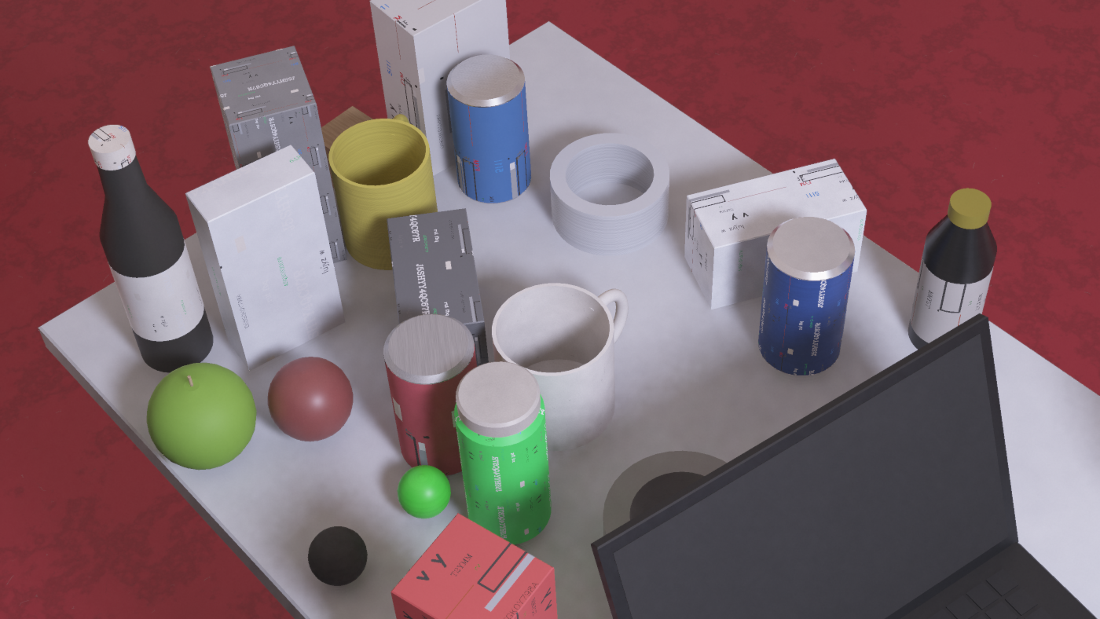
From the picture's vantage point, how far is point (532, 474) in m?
1.14

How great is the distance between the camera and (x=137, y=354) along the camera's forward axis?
1336mm

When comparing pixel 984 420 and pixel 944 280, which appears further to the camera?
pixel 944 280

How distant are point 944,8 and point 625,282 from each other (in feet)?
5.83

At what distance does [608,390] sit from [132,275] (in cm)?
37.3

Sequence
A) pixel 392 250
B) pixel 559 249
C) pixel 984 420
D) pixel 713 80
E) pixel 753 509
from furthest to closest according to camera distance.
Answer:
pixel 713 80, pixel 559 249, pixel 392 250, pixel 984 420, pixel 753 509

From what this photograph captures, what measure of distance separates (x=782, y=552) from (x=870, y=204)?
1.64 meters

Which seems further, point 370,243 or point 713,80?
point 713,80

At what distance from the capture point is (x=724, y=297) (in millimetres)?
1337

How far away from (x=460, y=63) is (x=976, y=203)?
1.469 ft

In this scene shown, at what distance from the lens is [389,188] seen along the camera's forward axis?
131.6cm

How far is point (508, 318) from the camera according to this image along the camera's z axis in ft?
4.09

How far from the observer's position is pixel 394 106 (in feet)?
4.75

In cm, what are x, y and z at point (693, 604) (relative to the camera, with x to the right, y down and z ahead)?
(9.1, 18.7, 102.6)

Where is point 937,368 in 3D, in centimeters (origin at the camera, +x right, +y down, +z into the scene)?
(25.6, 3.9, 106.9)

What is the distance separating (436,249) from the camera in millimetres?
1286

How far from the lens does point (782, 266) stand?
3.972 ft
